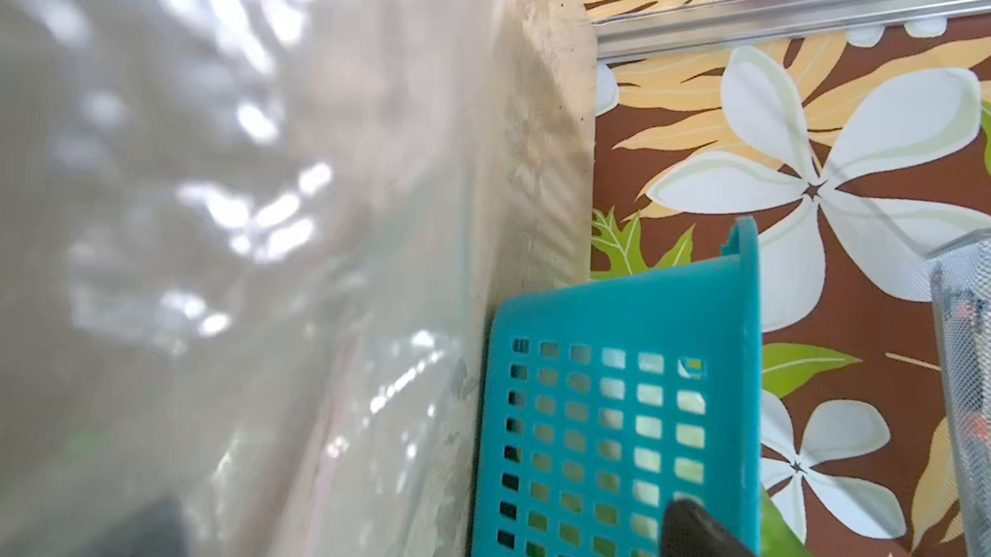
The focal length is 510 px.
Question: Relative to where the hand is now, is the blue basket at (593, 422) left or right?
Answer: Right

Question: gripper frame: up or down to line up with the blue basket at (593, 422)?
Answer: Down

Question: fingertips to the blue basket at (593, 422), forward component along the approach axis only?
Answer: 8.5cm

